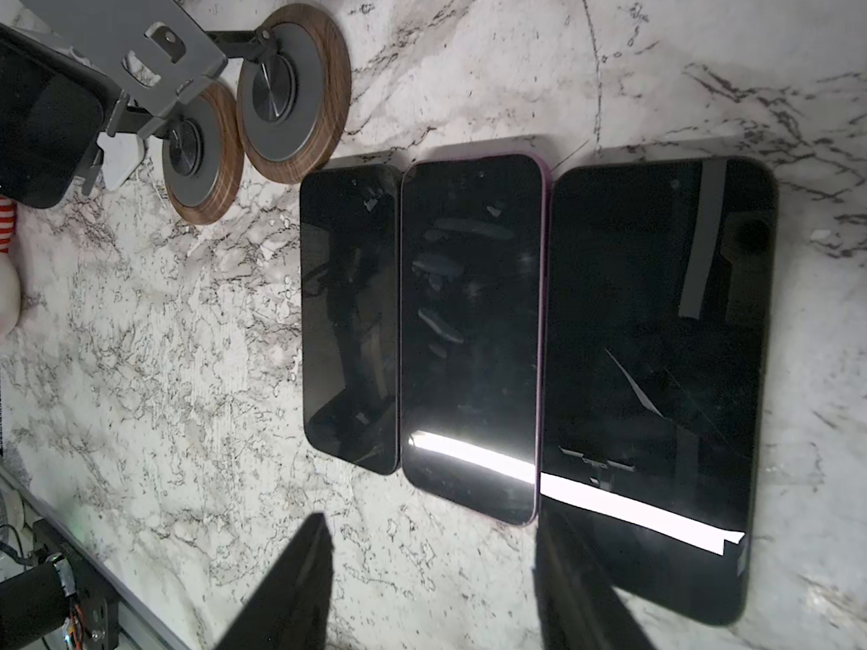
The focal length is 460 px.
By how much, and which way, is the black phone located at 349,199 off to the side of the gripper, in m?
left 0.038
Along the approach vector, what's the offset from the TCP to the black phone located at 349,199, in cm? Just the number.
16.6
